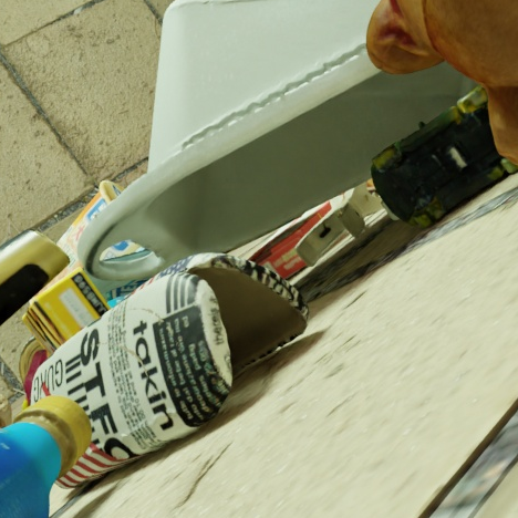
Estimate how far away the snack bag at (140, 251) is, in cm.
71.3
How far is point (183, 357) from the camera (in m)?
0.42
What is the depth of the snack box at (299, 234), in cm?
78.6
